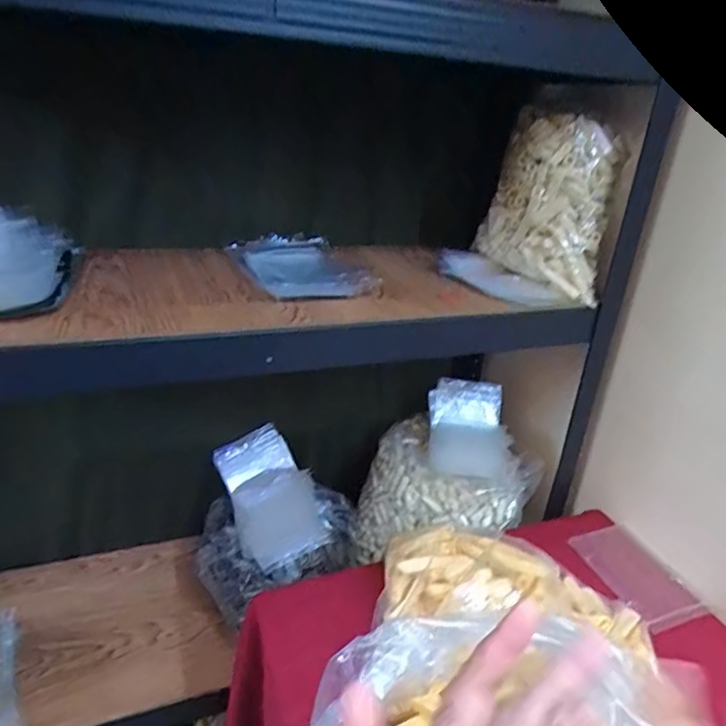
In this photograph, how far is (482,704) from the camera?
0.760ft

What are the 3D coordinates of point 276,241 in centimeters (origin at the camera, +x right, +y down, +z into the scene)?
(-12.2, -17.1, 79.2)

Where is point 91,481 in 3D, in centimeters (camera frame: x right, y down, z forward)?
(-44.9, 19.6, 92.8)

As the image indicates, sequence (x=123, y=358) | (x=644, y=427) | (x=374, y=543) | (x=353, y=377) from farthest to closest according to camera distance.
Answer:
(x=353, y=377) → (x=374, y=543) → (x=644, y=427) → (x=123, y=358)

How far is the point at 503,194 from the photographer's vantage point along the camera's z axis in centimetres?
74.8

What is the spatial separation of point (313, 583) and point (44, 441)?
47.9 cm

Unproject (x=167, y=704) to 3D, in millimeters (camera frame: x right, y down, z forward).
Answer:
(-253, 442, 727)

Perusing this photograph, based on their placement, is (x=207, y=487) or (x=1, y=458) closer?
(x=1, y=458)

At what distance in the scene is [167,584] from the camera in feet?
2.948

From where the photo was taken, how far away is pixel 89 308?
57.3 cm

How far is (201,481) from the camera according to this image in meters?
1.011

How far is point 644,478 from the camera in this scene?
0.789 meters

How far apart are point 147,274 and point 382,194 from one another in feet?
1.680

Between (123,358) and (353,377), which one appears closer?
(123,358)

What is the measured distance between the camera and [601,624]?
0.543 metres

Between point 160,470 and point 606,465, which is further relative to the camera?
point 160,470

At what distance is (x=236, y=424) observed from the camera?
0.943 metres

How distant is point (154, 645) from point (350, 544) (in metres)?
0.314

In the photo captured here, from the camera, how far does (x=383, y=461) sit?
919 millimetres

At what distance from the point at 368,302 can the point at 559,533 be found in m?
0.416

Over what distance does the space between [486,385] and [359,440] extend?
0.274 metres

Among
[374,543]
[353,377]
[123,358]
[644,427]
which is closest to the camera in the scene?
[123,358]

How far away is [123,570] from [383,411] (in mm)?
506
